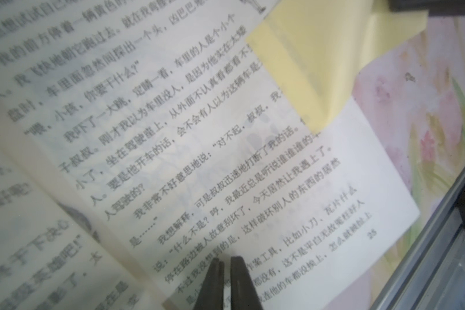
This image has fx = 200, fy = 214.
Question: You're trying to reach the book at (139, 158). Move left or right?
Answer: Left.

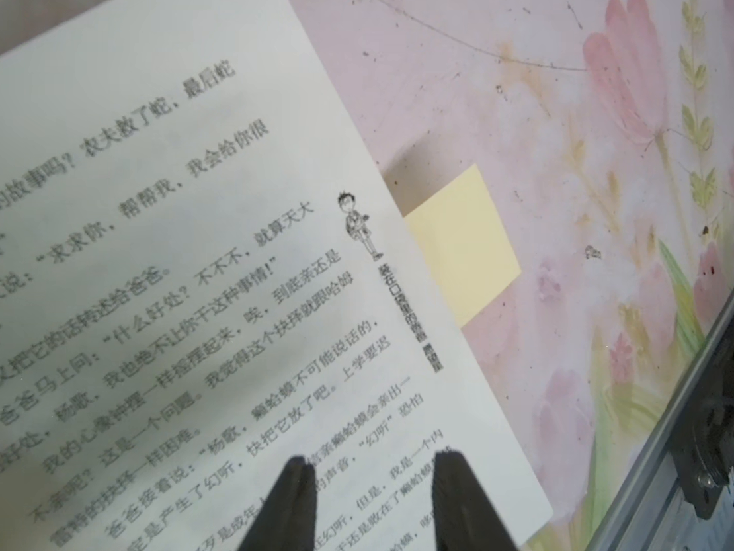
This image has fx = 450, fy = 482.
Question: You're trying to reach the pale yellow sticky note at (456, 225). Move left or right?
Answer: Right.

